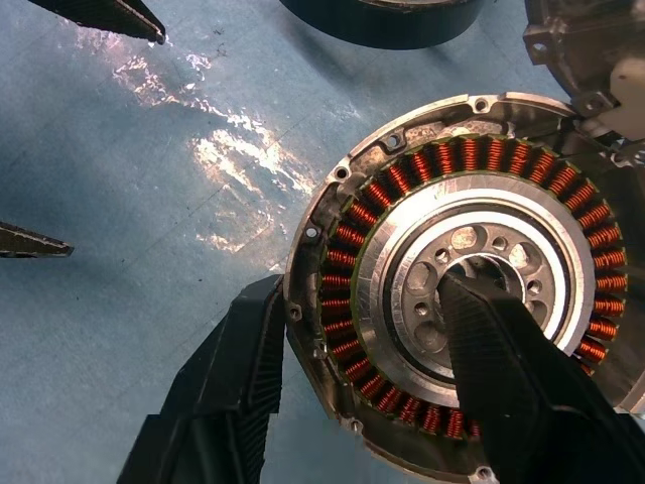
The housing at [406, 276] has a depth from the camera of 102 mm.
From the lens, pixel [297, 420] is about 126 mm away.
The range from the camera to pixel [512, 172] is 103 mm.
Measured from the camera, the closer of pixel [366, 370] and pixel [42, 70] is pixel [366, 370].
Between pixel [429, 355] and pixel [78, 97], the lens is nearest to pixel [429, 355].
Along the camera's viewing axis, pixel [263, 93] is 154 mm out.
